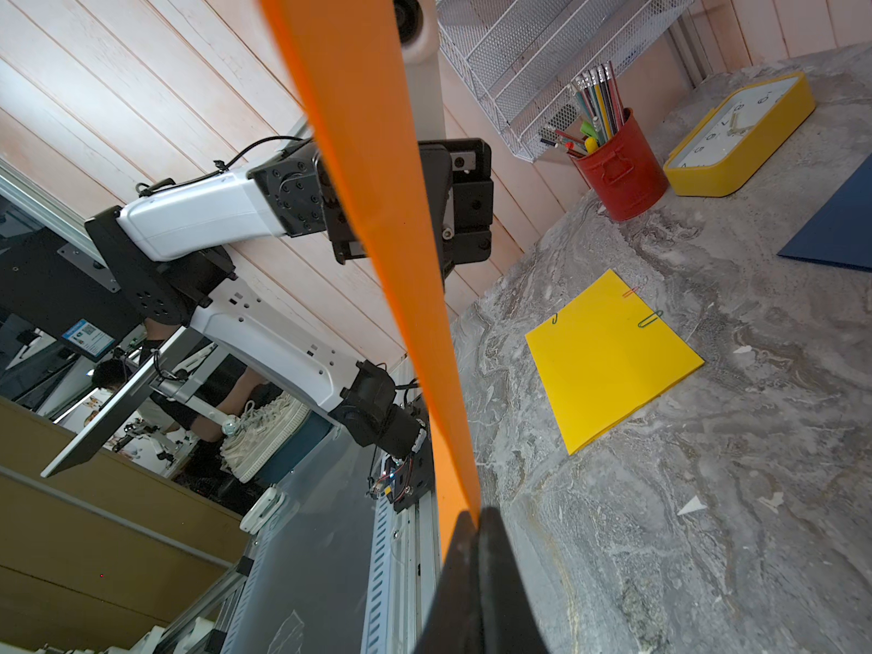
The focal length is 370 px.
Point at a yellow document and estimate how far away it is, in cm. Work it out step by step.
Location: (609, 355)
Edge pixels: (547, 394), (659, 315)
Apparent size = √((659 − 547)² + (394 − 315)²) = 137 px
Actual size ≈ 15.2 cm
Depth = focal length × actual size / apparent size = 370 × 15.2 / 137 = 41.1 cm
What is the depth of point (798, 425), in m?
0.252
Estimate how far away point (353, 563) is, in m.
0.511
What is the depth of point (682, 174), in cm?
47.4
